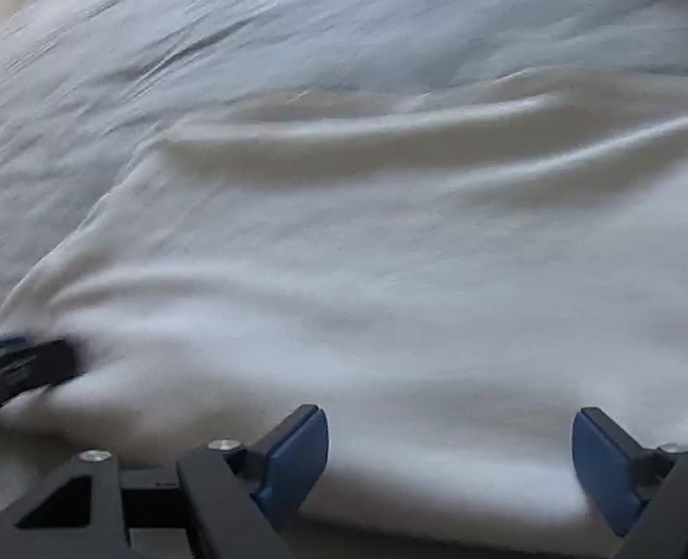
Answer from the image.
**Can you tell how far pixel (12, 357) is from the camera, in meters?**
0.205 m

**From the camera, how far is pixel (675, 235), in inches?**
7.7 in

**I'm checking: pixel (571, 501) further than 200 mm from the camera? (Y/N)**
N

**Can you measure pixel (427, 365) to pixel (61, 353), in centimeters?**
14.9 cm

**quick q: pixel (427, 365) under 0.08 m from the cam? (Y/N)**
N

